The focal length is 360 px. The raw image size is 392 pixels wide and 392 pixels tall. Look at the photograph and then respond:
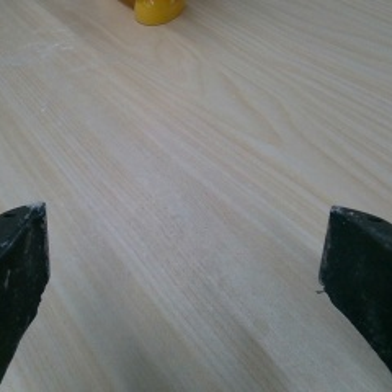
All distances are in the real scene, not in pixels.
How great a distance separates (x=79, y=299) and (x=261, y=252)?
0.248ft

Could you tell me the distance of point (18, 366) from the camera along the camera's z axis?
11.4 cm

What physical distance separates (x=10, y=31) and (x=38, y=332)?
21.9cm

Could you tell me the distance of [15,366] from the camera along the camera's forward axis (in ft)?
0.373

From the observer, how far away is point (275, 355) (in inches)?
4.98

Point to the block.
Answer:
(156, 8)

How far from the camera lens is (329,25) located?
272 mm

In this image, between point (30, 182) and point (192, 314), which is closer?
point (192, 314)

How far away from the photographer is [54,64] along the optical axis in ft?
0.718

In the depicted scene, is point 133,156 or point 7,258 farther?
point 133,156

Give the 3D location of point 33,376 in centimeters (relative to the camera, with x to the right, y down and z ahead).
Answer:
(-5.5, 6.1, 11.3)

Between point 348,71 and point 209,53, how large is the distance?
0.288 feet

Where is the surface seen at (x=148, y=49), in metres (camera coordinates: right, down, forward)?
(-0.033, -0.098, 0.236)

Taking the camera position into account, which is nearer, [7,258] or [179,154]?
[7,258]

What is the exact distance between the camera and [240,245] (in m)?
0.152

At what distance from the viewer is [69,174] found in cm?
16.6

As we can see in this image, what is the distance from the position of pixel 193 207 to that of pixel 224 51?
0.131 meters

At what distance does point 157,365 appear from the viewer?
0.394 feet
